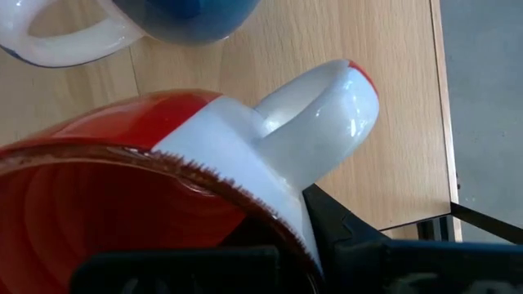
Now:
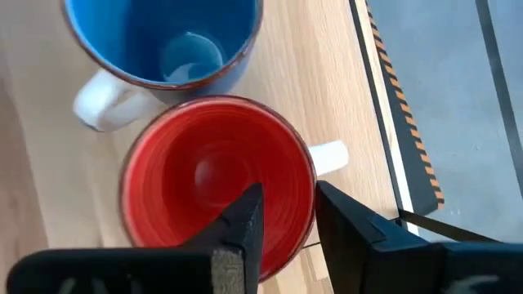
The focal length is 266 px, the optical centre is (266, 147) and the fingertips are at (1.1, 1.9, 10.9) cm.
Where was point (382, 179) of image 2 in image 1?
[434, 163]
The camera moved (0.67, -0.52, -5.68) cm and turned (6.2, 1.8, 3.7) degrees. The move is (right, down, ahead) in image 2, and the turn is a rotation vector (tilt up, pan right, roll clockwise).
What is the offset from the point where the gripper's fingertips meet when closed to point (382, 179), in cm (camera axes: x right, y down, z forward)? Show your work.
In image 1: (434, 163)
Lens distortion: small
Corrected for the turn = (434, 163) rotated by (-6.2, -1.8, -3.7) degrees = (426, 181)
Disparity in x = 426 - 382 = 44 px
Pixels from centre = 426 - 266 = 160 px
Depth = (focal length * move right - pixels from centre * move ahead) / disparity = (266 * 0.67 - 160 * (-5.68)) / 44 = (178.22 - (-908.8)) / 44 = 1087.02 / 44 = 24.7 cm
Right of the camera = (x - centre x) * depth / focal length = (382 - 266) * 24.7 / 266 = 10.8 cm
Down from the camera = (y - centre y) * depth / focal length = (179 - 147) * 24.7 / 266 = 3.0 cm
Offset = (right, down, depth) - fingertips = (10.8, 3.0, 24.7) - (1.1, 1.9, 10.9) = (9.7, 1.1, 13.8) cm
Would the fingertips close on that exact spot? no
